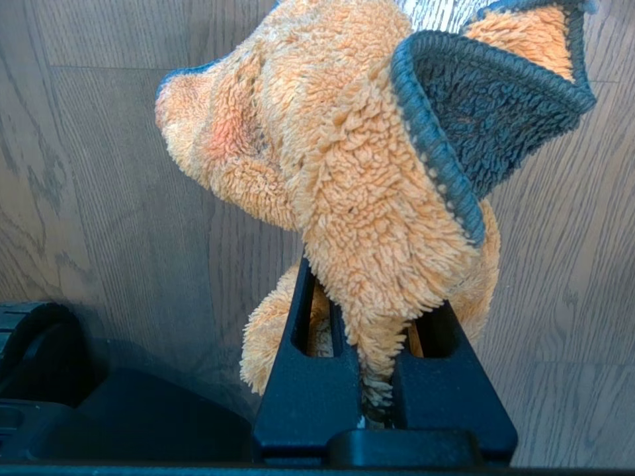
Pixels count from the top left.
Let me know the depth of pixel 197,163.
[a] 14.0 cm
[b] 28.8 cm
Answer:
[a]
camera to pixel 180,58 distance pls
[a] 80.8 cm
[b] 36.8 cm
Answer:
[b]
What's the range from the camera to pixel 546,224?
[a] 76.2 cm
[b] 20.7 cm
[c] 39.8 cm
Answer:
[c]
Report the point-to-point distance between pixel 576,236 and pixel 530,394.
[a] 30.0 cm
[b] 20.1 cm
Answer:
[b]
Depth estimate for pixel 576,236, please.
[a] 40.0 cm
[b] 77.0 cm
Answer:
[a]
